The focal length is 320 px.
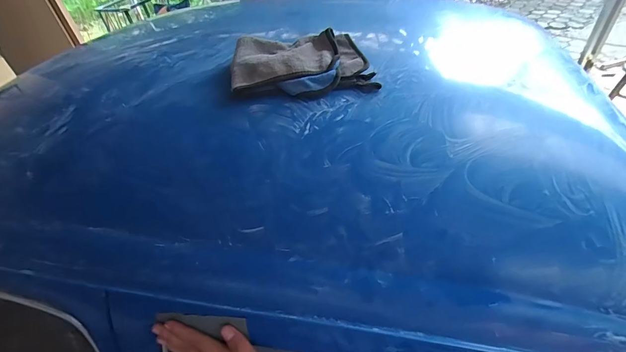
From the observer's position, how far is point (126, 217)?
40.2 cm

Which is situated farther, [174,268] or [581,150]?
[581,150]

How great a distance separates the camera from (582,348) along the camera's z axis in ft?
1.019

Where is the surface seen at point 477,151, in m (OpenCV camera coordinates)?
(0.204, -0.030, 0.394)

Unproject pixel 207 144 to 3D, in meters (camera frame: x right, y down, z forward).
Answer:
(-0.140, -0.041, 0.424)

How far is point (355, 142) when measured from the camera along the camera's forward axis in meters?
0.401

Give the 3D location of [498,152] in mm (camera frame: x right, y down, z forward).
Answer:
(231, -29, 395)

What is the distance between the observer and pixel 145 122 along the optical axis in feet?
1.501

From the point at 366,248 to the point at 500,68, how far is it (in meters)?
0.652

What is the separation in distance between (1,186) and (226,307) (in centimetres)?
38.5

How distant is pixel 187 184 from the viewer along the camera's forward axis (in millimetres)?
403

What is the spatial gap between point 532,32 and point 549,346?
26.61 inches

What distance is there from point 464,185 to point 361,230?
13.2 centimetres

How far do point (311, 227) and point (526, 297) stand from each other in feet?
0.761

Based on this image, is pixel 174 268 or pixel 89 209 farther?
pixel 89 209

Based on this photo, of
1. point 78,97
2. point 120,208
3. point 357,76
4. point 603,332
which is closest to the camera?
point 603,332

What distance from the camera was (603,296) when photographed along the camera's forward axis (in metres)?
0.322

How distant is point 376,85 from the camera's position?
18.11 inches

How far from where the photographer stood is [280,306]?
0.343 m

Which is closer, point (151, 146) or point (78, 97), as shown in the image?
point (151, 146)

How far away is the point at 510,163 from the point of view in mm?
388

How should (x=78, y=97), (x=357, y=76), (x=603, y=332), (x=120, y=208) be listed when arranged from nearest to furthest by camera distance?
(x=603, y=332)
(x=120, y=208)
(x=357, y=76)
(x=78, y=97)

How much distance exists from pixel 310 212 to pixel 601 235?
31.3 centimetres
